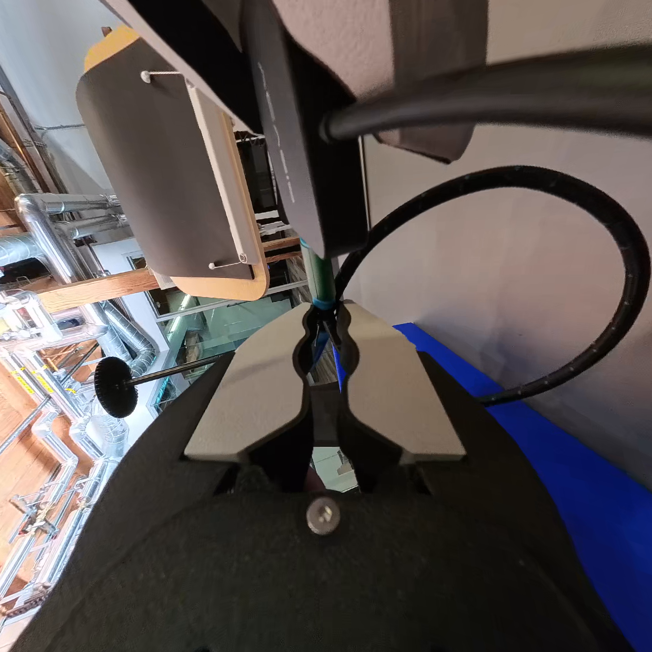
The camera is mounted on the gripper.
the point at (x=501, y=468) depth (from camera)	0.060 metres
estimated depth of the point at (x=45, y=607)	0.042 metres
camera-to-point at (x=15, y=120) distance	3.074 metres
the point at (x=343, y=322) range from camera	0.112 metres
the point at (x=10, y=477)/the point at (x=367, y=265) closer to camera	the point at (x=367, y=265)
the point at (x=324, y=174) distance to camera	0.061 metres
distance from the point at (x=367, y=265) to the point at (x=501, y=468)	0.390 metres
